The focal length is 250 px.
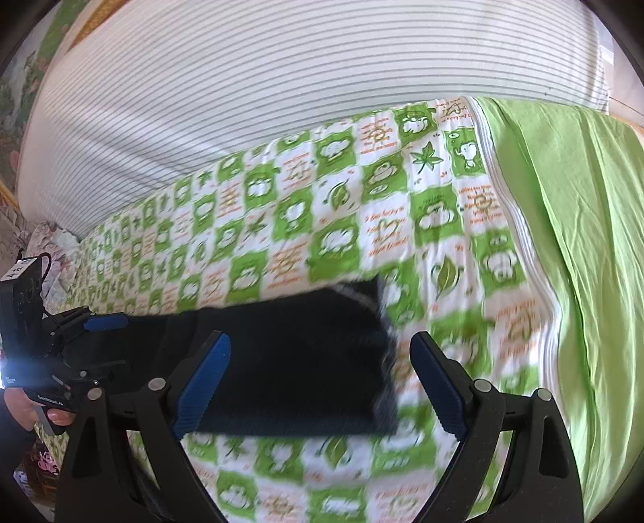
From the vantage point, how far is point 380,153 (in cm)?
18.9

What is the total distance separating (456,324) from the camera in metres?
0.128

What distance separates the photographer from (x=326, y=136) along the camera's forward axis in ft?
0.690

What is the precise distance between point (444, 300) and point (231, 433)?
0.173 metres

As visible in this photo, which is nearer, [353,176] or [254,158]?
[353,176]

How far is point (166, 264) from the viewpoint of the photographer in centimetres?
26.3

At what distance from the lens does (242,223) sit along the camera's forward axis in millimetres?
225

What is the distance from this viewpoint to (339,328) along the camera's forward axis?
142 mm

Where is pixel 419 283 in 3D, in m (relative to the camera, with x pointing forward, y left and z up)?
(0.148, -0.063, -0.012)

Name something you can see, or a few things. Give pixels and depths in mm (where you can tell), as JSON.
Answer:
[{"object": "plain green sheet", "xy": [572, 241]}, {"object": "striped bolster", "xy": [281, 92], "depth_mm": 217}, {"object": "green-and-white checked quilt", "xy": [322, 225], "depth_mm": 191}]

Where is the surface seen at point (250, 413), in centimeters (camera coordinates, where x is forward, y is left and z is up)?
(13.8, 4.6, -9.8)

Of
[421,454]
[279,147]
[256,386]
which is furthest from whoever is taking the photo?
[279,147]

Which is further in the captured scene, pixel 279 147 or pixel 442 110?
pixel 279 147

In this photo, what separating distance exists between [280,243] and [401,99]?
198 mm

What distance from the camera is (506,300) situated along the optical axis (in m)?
0.118

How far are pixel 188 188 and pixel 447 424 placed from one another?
1.064 ft

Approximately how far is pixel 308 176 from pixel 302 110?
94 millimetres

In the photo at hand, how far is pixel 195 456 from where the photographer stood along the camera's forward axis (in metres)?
0.144
